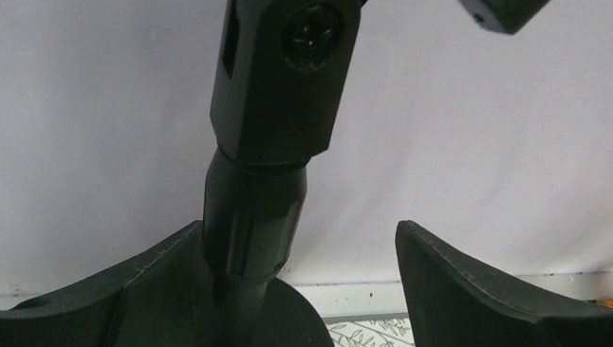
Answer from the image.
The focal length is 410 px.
What is the true 3D distance from the surface at (384, 66) to the surface at (109, 211)? -> 12.4 cm.
How far off is the surface at (583, 108) from whoever took this picture? -> 16.4 cm.
What depth does the camera see the surface at (485, 315) at? -> 7.6 cm.
Who's closer to the camera, the surface at (309, 85) or the surface at (197, 151)? -> The surface at (309, 85).
Estimate depth: the surface at (109, 211). -> 16.9 cm.
From where this photo was taken, how far away is the surface at (384, 66)? -> 13.5 cm.
i need the depth for the surface at (216, 289) -> 11.8 cm.
How far is the surface at (485, 315) from the surface at (216, 289)? -> 7.3 cm.
